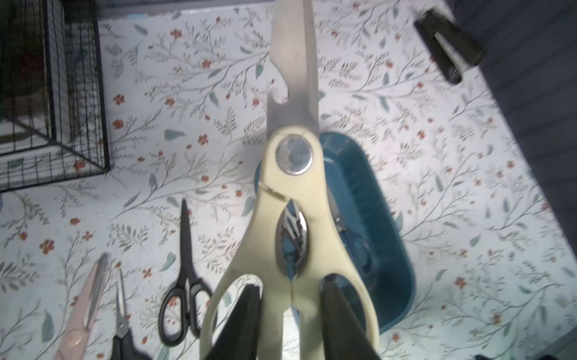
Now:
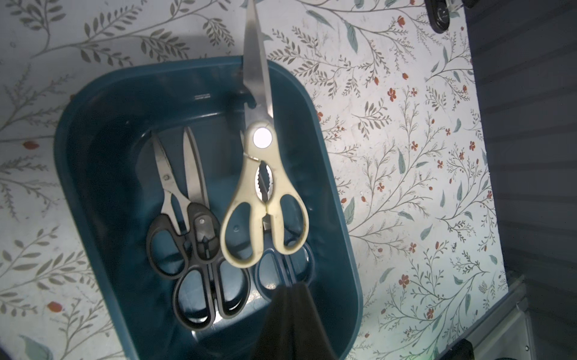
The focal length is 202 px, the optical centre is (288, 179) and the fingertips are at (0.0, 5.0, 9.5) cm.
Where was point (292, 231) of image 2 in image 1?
[352, 231]
